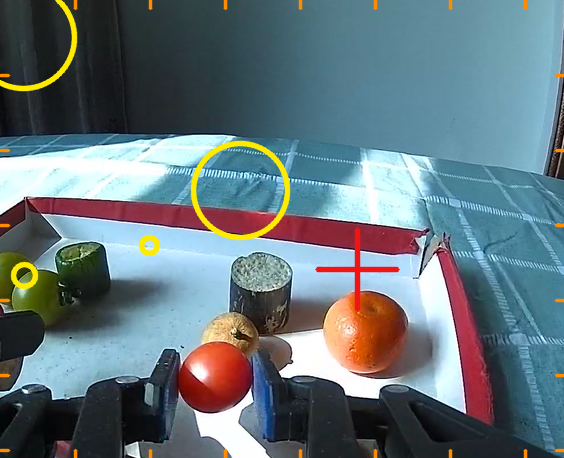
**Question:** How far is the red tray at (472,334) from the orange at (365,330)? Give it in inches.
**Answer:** 2.2

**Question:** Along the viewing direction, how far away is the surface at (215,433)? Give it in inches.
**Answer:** 6.8

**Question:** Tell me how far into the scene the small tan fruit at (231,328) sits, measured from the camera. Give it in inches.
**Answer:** 7.9

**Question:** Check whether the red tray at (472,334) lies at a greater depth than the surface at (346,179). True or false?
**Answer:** False

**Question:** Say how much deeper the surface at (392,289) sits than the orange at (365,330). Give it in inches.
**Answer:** 3.1

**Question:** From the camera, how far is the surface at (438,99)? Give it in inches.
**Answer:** 37.1

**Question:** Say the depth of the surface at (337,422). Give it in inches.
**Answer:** 3.0

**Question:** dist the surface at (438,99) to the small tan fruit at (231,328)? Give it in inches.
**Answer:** 36.1

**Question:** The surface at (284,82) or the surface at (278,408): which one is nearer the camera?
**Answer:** surface at (278,408)

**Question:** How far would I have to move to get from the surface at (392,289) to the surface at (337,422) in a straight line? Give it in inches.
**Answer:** 8.2

